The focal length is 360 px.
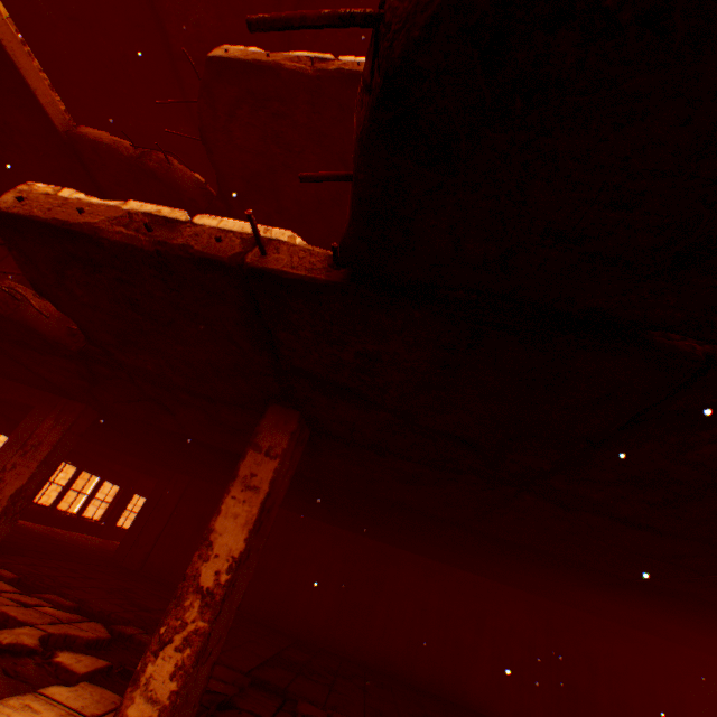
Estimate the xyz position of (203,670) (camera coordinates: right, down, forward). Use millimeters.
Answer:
(-1237, 2487, 2857)

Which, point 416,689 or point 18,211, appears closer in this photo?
point 18,211

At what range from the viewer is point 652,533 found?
374cm

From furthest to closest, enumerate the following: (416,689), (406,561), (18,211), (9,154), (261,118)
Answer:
(406,561) > (416,689) > (9,154) > (261,118) > (18,211)

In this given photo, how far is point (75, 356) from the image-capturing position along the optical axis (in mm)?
4801

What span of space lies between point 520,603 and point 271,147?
11430 mm

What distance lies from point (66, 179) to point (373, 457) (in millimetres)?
7278

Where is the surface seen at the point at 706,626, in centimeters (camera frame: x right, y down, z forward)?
(610, 470, 629)

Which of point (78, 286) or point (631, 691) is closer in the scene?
point (78, 286)

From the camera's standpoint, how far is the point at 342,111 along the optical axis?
13.7 ft

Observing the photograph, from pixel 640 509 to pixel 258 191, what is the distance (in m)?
6.12

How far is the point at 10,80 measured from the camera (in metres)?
5.10

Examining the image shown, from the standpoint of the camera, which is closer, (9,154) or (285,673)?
(285,673)

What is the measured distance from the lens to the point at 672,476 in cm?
269

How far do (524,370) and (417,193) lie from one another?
1339mm

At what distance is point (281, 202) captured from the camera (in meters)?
5.46

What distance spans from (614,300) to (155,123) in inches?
410

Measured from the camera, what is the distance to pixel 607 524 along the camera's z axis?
12.7 ft

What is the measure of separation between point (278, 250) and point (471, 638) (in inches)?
416

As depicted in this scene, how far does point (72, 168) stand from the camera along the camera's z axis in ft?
20.2

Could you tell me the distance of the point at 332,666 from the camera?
23.2 ft

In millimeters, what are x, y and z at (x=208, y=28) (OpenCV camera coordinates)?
(-2700, -5957, 6473)

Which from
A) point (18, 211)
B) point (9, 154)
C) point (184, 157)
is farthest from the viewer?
point (184, 157)
